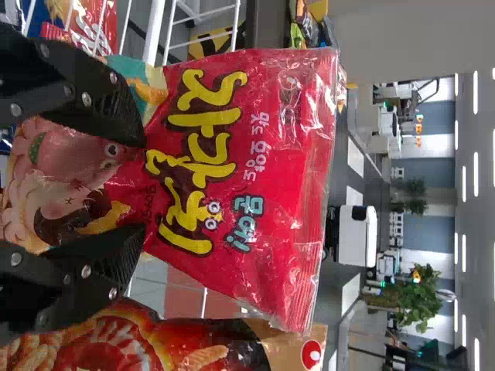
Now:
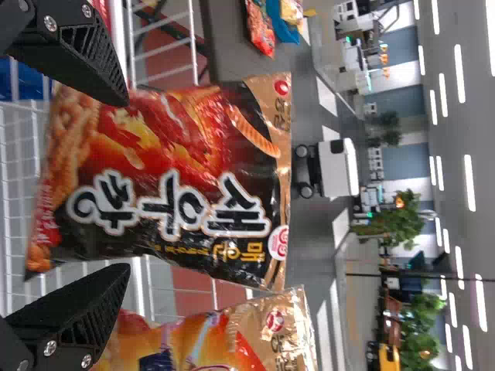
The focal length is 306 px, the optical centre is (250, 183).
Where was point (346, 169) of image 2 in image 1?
[365, 239]
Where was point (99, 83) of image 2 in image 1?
moved
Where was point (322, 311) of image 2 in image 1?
out of view
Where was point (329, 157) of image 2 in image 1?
[349, 222]
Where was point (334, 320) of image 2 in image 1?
out of view
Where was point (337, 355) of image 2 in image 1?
out of view
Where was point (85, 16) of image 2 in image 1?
on the gripper
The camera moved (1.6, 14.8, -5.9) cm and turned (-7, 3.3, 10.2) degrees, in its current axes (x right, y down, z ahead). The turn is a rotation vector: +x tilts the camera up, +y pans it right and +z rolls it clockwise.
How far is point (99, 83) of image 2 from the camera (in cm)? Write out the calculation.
Match in image 1: it moved, so can't triangulate
Estimated depth ~ 13.9 cm
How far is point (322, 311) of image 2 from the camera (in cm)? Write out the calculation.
Match in image 1: out of view, so can't triangulate
Estimated depth ~ 458.8 cm
